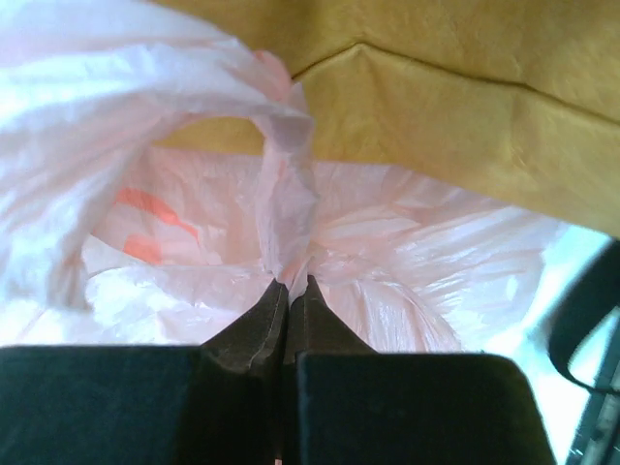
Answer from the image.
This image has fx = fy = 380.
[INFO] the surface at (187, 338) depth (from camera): 8.2 in
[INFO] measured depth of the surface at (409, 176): 7.6 in
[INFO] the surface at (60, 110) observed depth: 6.7 in
